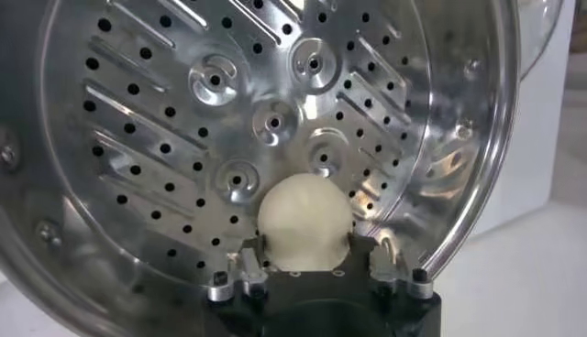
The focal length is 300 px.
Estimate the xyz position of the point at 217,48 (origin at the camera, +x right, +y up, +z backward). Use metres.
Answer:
(-0.051, 0.083, -0.197)

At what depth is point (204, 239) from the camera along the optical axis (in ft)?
0.752

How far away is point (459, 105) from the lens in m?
0.236

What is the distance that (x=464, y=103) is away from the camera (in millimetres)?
232

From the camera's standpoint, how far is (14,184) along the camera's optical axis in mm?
148

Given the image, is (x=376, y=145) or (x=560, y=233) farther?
(x=560, y=233)

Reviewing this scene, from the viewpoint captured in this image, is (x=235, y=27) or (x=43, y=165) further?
(x=235, y=27)

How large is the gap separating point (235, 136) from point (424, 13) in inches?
6.77

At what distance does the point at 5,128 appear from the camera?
150 millimetres

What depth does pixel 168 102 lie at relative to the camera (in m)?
0.196

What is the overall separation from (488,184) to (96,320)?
0.263 meters

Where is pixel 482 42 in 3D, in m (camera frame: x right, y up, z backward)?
(0.124, 0.087, -0.199)

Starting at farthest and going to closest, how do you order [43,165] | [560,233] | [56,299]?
[560,233] > [43,165] > [56,299]

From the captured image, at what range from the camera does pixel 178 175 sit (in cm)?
21.0

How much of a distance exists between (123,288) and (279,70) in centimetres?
17.8

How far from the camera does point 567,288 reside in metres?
0.445

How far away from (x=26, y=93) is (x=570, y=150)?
1109 millimetres

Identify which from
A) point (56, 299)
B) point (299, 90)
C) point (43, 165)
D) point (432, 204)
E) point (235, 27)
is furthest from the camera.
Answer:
point (432, 204)

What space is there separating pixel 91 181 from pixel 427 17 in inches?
10.40

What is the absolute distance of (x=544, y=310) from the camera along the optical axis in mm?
421

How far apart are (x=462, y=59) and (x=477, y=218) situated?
0.391 ft

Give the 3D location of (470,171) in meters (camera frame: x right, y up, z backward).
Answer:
(0.133, 0.002, -0.228)

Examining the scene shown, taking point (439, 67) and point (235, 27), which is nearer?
point (235, 27)
